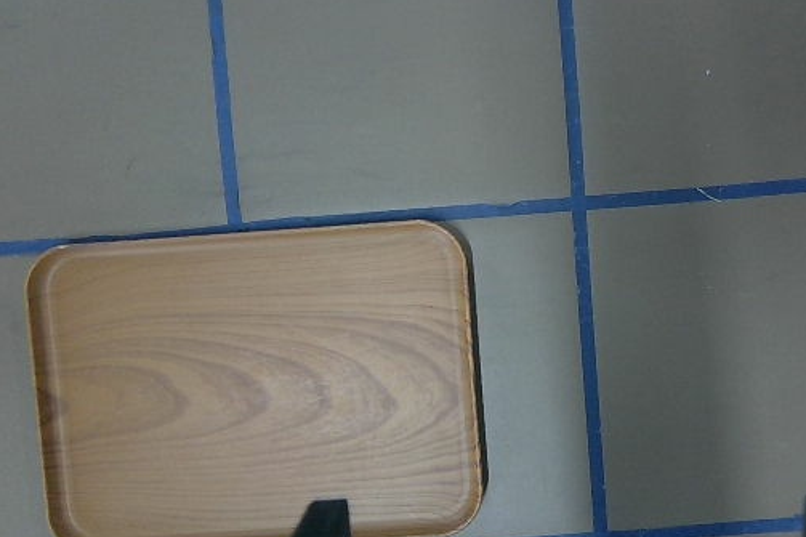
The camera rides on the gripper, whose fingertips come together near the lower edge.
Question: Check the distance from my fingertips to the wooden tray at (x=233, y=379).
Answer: Distance is 43 cm.

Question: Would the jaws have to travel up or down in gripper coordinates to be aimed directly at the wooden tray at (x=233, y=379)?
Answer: Move the gripper down.

